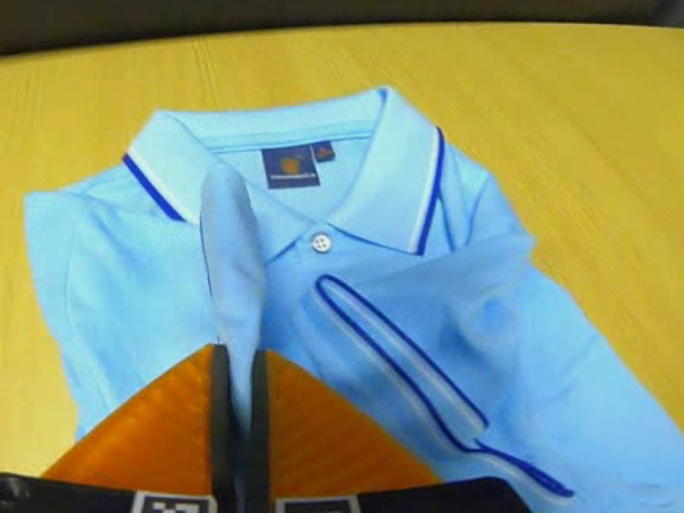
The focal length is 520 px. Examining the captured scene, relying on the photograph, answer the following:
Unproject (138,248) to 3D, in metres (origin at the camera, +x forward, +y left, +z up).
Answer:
(0.201, 0.084, 0.002)

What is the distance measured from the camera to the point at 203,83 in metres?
0.286

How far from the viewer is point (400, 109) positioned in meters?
0.276

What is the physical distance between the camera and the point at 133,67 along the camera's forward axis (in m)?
0.286

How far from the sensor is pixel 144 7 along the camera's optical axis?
0.280m

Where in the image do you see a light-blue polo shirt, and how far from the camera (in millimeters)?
(441, 336), 188 millimeters

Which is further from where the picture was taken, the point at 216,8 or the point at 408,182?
the point at 216,8

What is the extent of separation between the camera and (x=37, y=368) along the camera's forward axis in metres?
0.162

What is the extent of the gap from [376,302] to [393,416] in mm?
51

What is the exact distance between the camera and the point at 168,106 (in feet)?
0.881

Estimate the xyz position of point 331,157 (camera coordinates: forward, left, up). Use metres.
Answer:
(0.267, 0.005, 0.059)

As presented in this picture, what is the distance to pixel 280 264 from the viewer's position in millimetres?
213

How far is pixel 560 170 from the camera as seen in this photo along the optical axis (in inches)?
10.60

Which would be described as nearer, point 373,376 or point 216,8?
point 373,376

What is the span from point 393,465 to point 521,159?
222mm

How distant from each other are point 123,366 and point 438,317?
116 mm

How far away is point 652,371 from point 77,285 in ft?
0.821

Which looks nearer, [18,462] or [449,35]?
[18,462]
